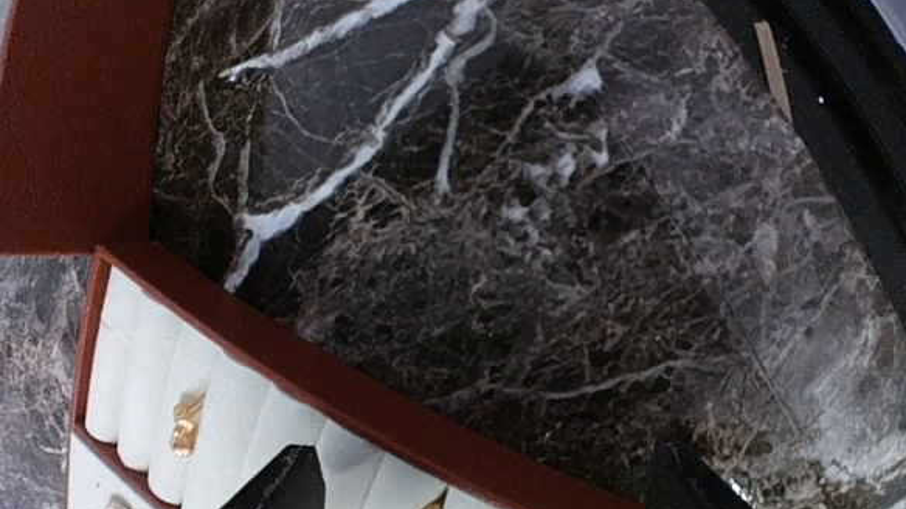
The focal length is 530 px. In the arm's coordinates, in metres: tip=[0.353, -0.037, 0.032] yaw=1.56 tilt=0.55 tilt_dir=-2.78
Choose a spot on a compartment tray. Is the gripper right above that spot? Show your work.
Compartment tray: pixel (373, 416)
Where the gripper would land: (488, 468)
Gap right in the image ≈ -0.024 m
Gap up in the image ≈ 0.009 m
Image right, in the arm's axes = (cos(yaw), sin(yaw)) = (cos(1.56), sin(1.56)) = (0.011, 1.000)
Image up, in the arm's axes = (-sin(yaw), cos(yaw)) = (-1.000, 0.011)
Move = gap right * image right + gap up * image up = -0.024 * (0.011, 1.000) + 0.009 * (-1.000, 0.011) = (-0.009, -0.024) m
New position = tip + move = (0.353, -0.037) + (-0.009, -0.024) = (0.344, -0.061) m
Distance to move = sqrt((-0.009)^2 + (-0.024)^2) = 0.026 m
Lined up (within 0.02 m)? 0.026 >= 0.02, so no
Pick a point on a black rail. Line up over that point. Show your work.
Black rail: pixel (836, 128)
Where the gripper would land: (488, 468)
Gap right in the image ≈ 0.088 m
Gap up in the image ≈ 0.074 m
Image right, in the arm's axes = (cos(yaw), sin(yaw)) = (cos(1.56), sin(1.56)) = (0.011, 1.000)
Image up, in the arm's axes = (-sin(yaw), cos(yaw)) = (-1.000, 0.011)
Move = gap right * image right + gap up * image up = 0.088 * (0.011, 1.000) + 0.074 * (-1.000, 0.011) = (-0.073, 0.089) m
New position = tip + move = (0.353, -0.037) + (-0.073, 0.089) = (0.280, 0.052) m
Distance to move = sqrt((-0.073)^2 + 0.089^2) = 0.115 m
Lined up before the move (within 0.02 m)? 0.115 >= 0.02, so no
